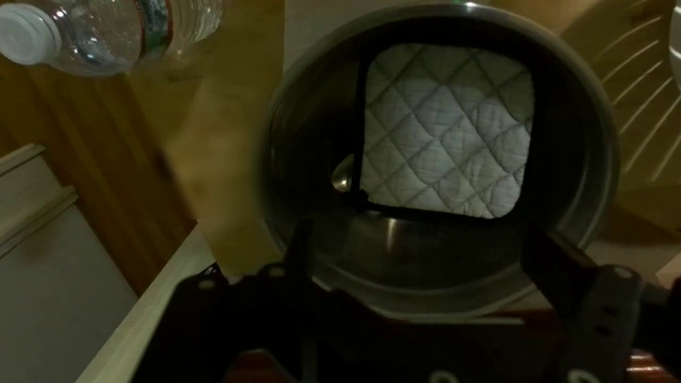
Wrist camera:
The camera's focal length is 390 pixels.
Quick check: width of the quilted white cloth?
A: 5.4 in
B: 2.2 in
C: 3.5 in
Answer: A
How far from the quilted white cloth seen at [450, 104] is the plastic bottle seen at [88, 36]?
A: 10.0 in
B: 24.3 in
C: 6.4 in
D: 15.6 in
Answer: A
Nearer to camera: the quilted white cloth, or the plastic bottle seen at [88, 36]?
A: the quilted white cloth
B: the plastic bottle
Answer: B
